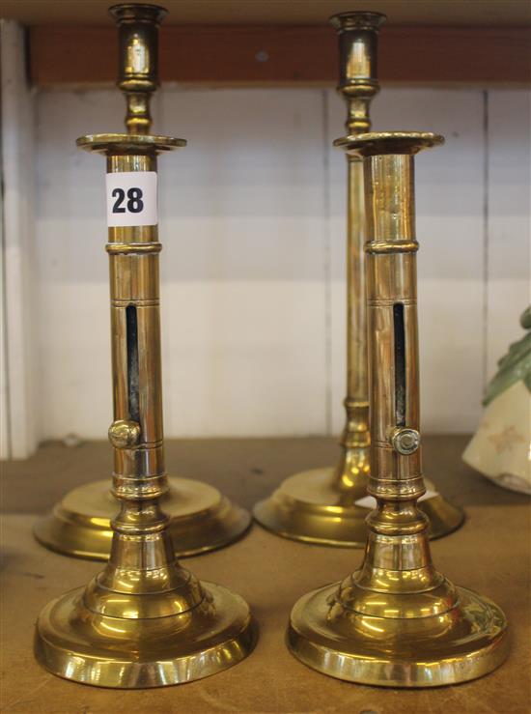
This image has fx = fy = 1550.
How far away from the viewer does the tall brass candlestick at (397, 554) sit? Approx. 65.8 cm
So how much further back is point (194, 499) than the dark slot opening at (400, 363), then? Approx. 20.9 cm
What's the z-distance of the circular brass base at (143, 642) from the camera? Approx. 64.6 cm
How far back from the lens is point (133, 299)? Approx. 65.1 cm
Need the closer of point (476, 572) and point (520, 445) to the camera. Point (476, 572)
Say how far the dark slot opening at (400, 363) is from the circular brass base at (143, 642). Approx. 15.9 cm
